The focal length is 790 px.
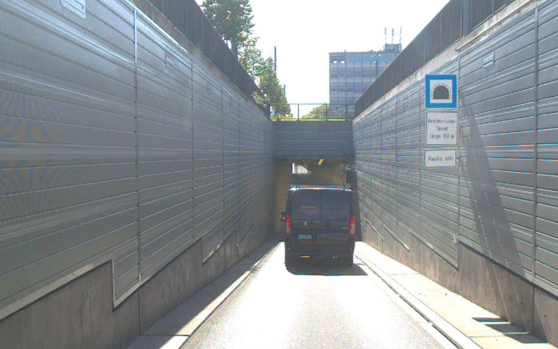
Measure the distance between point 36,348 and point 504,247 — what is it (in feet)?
23.8

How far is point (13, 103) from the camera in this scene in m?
5.51

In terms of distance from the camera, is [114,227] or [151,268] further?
[151,268]

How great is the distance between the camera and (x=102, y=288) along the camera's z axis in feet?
25.6

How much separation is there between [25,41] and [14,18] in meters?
0.18

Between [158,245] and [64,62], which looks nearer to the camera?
[64,62]

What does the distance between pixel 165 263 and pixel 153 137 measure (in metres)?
1.84

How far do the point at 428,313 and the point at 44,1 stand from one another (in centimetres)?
777

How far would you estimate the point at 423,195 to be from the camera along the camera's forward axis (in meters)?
19.2

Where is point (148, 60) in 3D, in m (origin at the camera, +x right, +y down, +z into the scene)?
(-1.65, -1.38, 10.27)

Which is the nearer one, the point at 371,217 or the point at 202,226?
the point at 202,226

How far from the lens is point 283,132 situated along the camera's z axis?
163 ft

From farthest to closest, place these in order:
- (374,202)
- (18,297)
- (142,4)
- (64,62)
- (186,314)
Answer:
(374,202), (186,314), (142,4), (64,62), (18,297)

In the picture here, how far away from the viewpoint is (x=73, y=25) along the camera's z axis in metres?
7.02

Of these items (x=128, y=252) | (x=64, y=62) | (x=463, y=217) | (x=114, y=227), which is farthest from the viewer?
(x=463, y=217)

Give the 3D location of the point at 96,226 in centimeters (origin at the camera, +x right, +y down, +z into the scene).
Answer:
(-173, 47, 760)

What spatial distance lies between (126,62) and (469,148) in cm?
696

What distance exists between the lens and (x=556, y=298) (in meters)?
8.83

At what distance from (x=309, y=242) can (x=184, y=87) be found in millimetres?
9420

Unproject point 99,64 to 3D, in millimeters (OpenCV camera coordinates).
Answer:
(-1735, -1013, 7859)

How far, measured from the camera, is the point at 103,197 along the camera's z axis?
7884 millimetres

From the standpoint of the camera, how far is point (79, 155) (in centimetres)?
712

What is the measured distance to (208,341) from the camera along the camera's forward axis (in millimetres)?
9469
